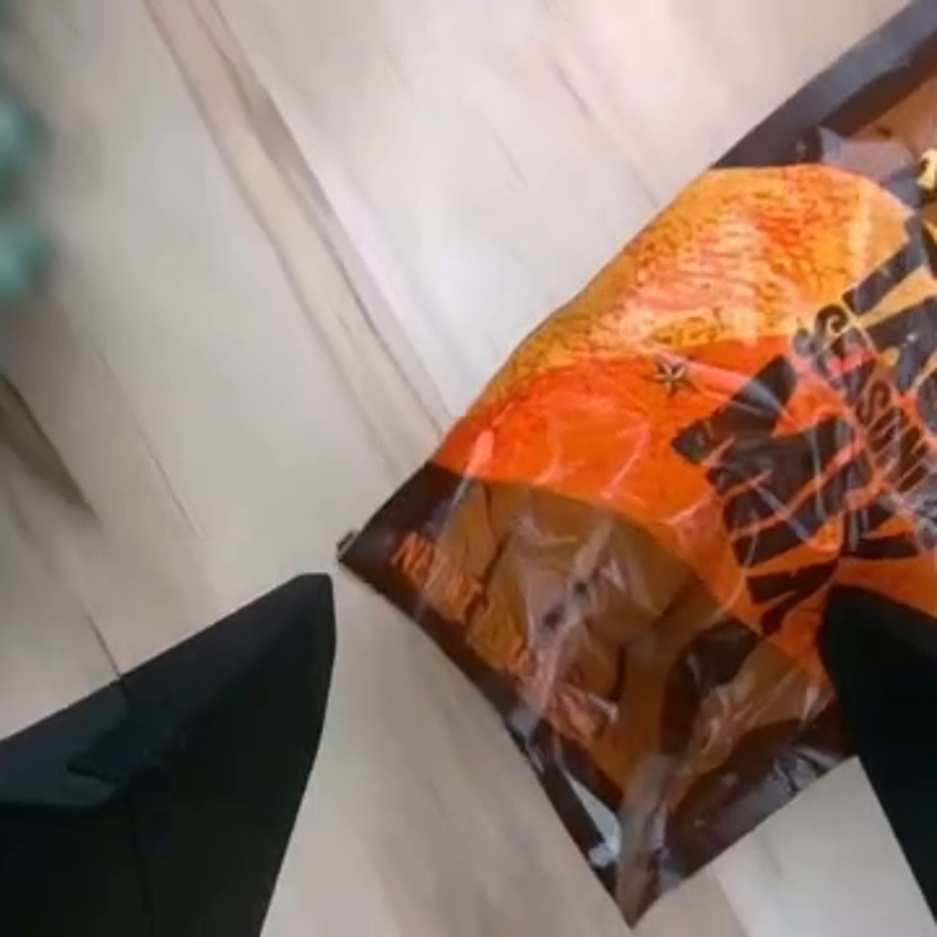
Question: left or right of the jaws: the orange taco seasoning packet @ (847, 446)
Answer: Right.

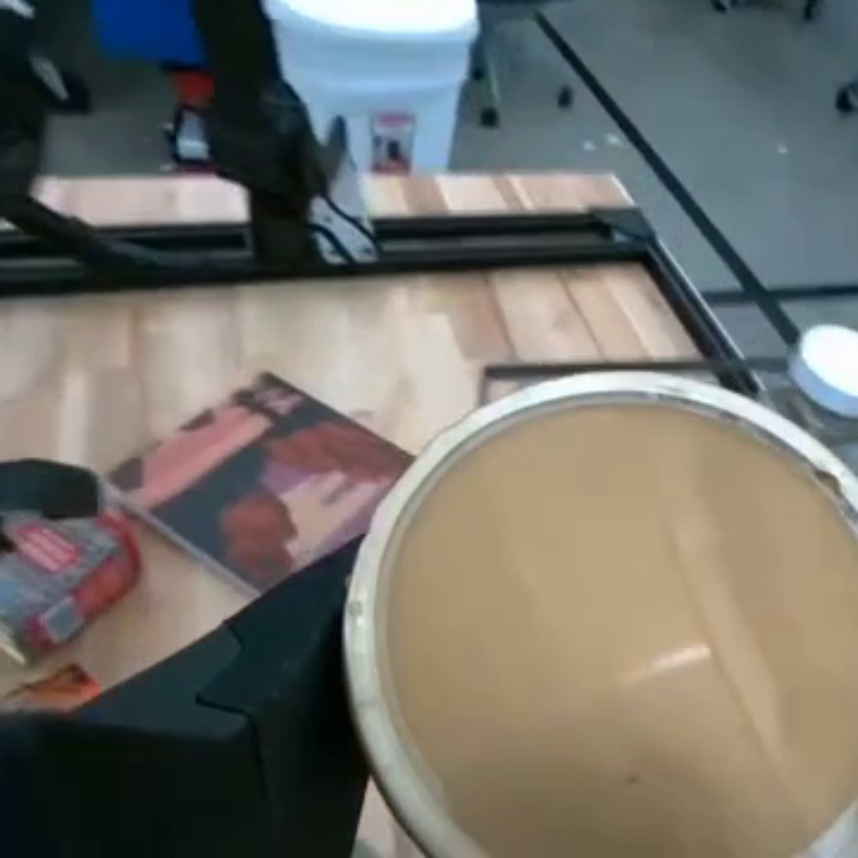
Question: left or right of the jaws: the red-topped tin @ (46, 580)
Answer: Left.

